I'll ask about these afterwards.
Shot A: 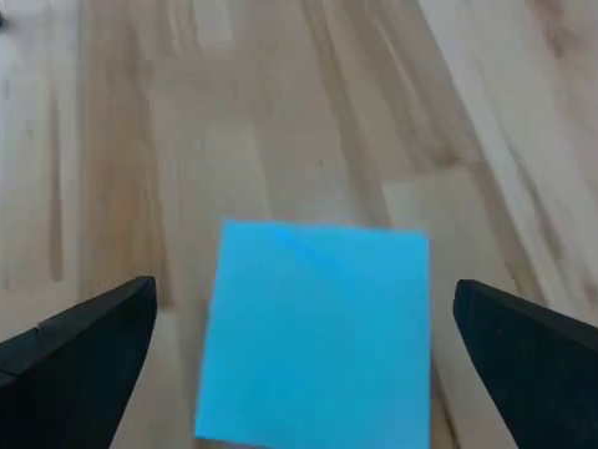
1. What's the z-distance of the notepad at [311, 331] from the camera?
5.6 inches
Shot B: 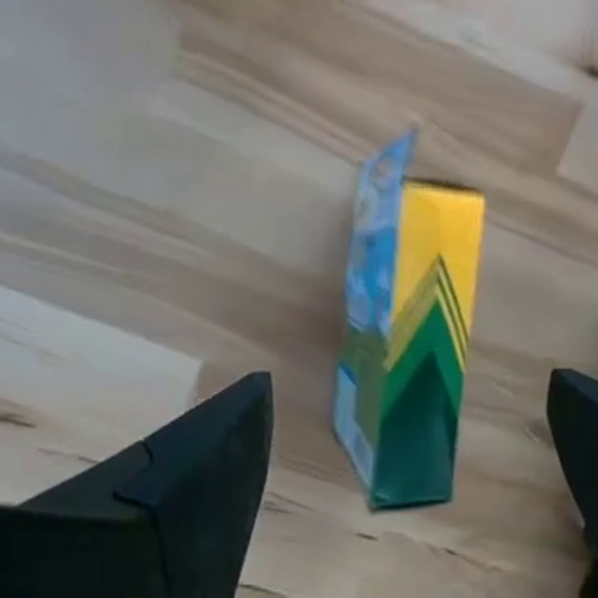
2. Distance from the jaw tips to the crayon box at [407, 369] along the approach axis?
1.8 inches
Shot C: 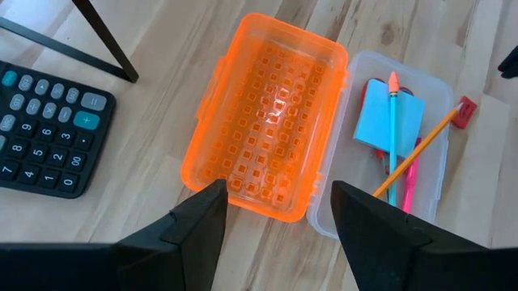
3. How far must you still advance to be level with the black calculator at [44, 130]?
6.1 inches
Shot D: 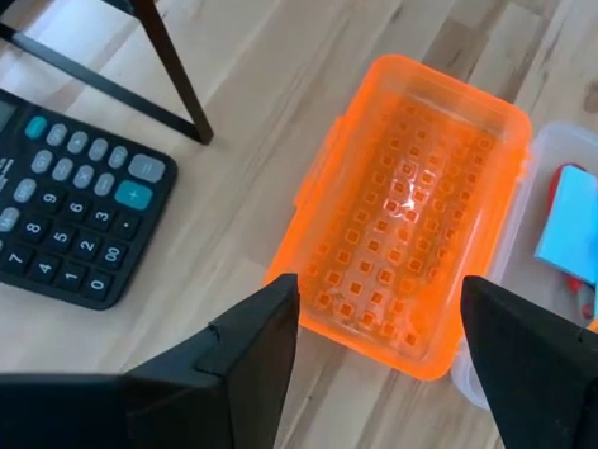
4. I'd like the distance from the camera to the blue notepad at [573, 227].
12.0 inches
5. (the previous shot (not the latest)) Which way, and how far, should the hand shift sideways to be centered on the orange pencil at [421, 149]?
6.8 inches right
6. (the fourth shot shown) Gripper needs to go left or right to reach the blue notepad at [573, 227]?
Right
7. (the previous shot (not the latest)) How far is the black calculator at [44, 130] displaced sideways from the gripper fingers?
9.0 inches left
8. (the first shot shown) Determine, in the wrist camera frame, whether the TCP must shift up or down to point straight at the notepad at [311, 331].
Down
